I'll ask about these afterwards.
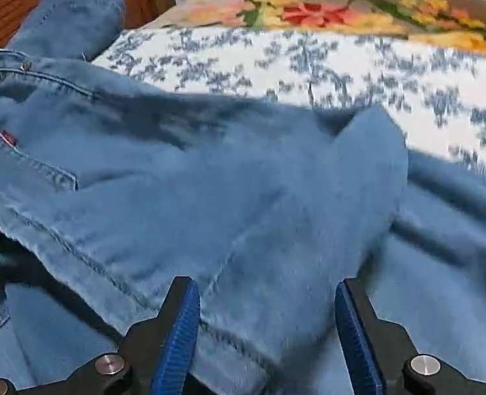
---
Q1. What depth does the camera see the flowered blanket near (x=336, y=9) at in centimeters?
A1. 115.5 cm.

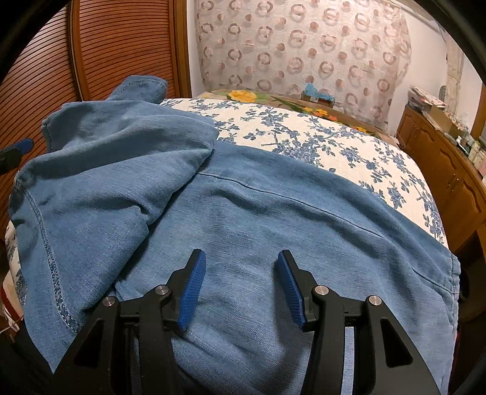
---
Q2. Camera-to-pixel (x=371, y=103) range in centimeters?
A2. 133.6 cm.

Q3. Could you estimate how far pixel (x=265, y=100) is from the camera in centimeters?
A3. 117.3 cm.

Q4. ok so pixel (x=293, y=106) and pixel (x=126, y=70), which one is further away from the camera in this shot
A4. Pixel (x=293, y=106).

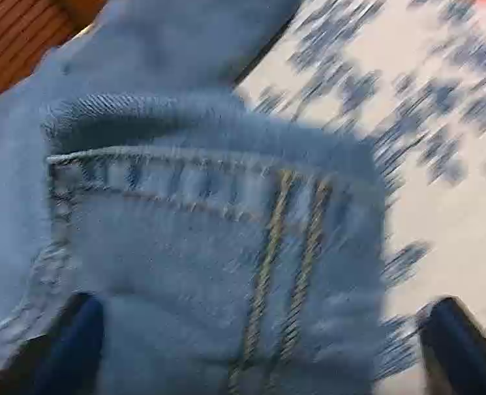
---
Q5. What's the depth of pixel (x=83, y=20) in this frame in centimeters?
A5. 67.8 cm.

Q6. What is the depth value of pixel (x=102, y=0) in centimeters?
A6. 68.5 cm.

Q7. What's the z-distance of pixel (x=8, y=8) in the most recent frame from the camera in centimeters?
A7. 57.9 cm.

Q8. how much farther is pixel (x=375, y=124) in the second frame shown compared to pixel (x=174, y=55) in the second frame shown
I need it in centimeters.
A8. 62.1 cm.

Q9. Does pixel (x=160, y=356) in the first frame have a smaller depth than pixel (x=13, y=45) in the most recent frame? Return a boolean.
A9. True

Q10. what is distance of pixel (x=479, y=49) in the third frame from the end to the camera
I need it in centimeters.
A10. 91.5 cm.

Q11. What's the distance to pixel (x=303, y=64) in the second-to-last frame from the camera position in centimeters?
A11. 135.8 cm.

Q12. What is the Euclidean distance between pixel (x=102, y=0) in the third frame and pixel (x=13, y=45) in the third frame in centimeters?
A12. 19.2 cm.

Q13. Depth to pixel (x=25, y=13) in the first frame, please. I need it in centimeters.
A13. 84.9 cm.

